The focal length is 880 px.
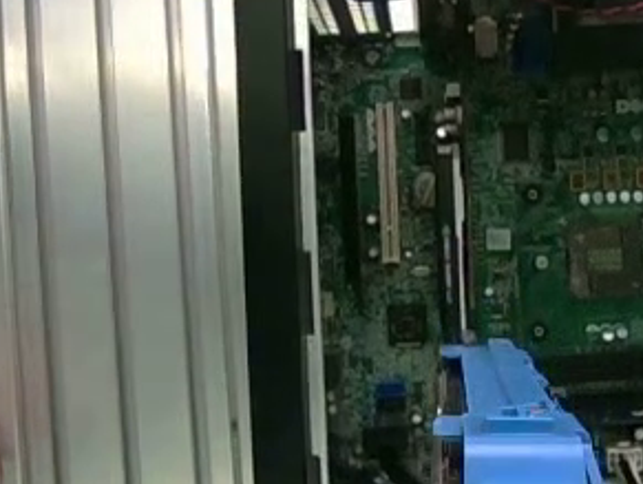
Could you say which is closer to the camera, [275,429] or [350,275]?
[275,429]

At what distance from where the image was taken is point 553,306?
46.5 centimetres

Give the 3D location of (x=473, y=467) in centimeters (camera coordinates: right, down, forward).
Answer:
(2.2, 3.2, 12.3)

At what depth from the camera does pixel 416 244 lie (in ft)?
1.551

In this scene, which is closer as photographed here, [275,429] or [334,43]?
[275,429]

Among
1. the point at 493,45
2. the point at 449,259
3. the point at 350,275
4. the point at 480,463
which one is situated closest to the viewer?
the point at 480,463

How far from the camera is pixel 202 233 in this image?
511 millimetres

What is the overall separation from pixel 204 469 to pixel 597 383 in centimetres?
22.4

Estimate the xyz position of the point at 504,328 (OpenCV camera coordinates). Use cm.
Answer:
(9.9, 4.7, 46.7)

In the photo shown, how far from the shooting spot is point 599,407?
455 millimetres

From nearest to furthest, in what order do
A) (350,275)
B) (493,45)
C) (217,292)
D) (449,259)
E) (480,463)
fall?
1. (480,463)
2. (449,259)
3. (493,45)
4. (350,275)
5. (217,292)

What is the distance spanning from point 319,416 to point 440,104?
8.25 inches

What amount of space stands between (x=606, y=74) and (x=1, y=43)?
1.124 ft

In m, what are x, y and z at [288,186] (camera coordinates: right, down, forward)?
(-0.011, -0.020, 0.328)

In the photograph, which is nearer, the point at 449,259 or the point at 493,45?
the point at 449,259

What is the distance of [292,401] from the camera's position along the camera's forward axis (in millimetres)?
327

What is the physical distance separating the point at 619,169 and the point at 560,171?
33mm

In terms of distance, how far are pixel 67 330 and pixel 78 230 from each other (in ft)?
0.185

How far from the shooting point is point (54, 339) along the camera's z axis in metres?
0.522

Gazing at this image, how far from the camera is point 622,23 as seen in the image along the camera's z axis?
0.328 m

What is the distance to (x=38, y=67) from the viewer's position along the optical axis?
1.724ft

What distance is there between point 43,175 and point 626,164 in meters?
0.328

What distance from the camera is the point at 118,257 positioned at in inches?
20.41
